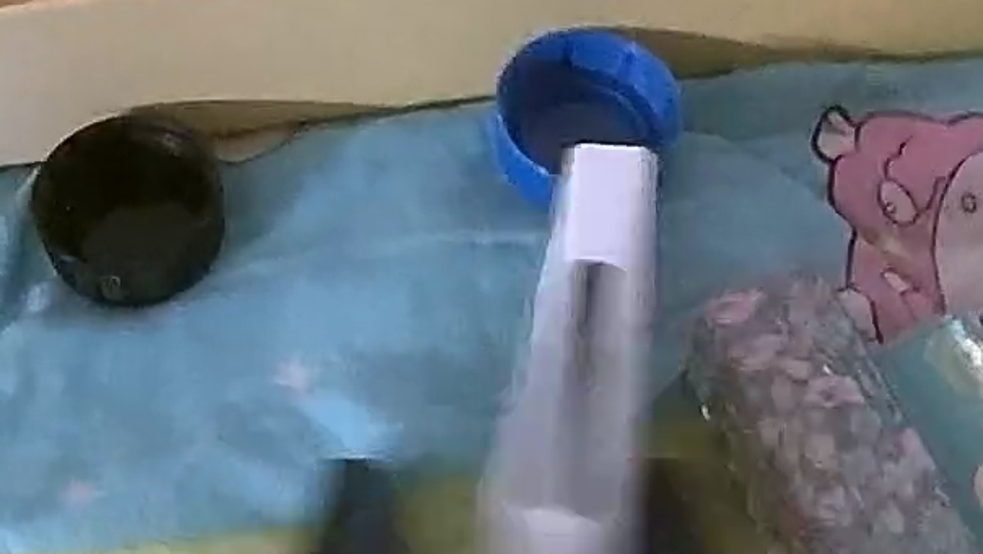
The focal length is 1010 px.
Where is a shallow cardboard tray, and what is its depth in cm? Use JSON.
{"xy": [523, 48], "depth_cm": 16.2}
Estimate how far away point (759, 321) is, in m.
0.128
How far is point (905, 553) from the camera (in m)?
0.108
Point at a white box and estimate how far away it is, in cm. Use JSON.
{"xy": [580, 396], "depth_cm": 11.9}
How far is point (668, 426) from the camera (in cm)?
13.6
